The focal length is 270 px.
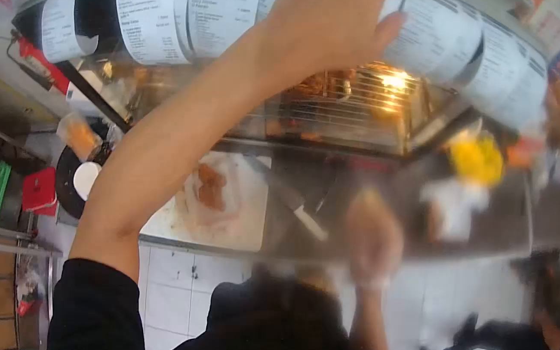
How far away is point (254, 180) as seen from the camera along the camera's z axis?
2.684 feet

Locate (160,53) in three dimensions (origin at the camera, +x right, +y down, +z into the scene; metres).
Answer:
(-0.147, -0.154, 0.283)

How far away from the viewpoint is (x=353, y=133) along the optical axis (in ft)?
2.377

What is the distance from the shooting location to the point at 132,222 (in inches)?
8.40

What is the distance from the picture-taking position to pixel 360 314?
14.10 inches

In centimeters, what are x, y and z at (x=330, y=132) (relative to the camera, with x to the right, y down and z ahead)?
(14.1, -12.0, 73.1)

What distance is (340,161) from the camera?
755mm

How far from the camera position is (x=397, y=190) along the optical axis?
76.8 cm

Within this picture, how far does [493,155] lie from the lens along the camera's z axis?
2.595 ft

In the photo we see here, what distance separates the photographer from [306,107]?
0.720 metres

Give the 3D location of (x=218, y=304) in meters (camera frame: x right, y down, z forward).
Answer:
(-0.159, 0.346, 0.636)

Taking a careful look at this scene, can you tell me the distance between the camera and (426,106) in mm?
622
